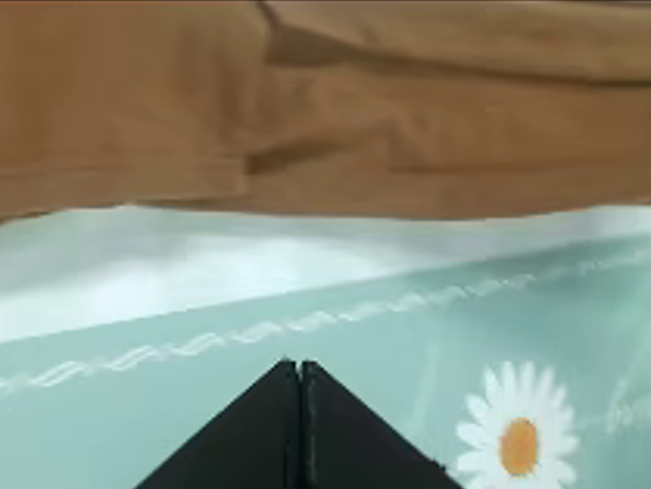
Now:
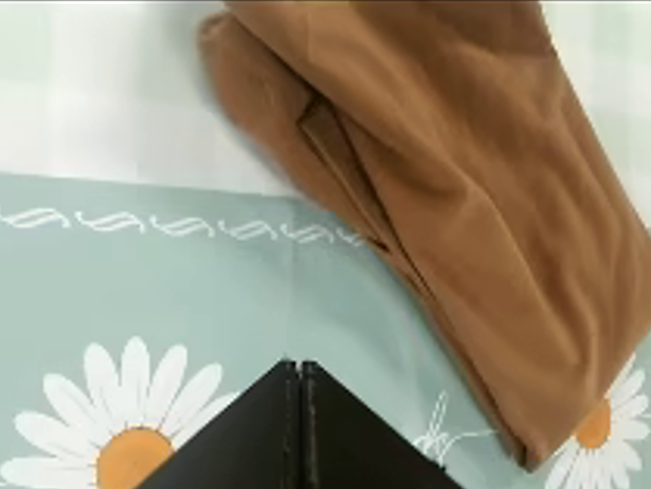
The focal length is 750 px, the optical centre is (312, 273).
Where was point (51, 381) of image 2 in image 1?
out of view
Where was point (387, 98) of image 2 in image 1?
moved
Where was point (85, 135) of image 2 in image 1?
out of view
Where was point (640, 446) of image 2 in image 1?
[571, 459]
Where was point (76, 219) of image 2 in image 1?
out of view
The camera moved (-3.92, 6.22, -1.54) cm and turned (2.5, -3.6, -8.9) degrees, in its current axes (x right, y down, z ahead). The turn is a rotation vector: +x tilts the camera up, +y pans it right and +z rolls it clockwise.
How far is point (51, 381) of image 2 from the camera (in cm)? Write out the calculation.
Match in image 1: out of view, so can't triangulate
Depth ≈ 32.8 cm
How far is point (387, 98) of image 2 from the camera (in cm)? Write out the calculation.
Match in image 1: it moved, so can't triangulate
Depth ≈ 36.1 cm
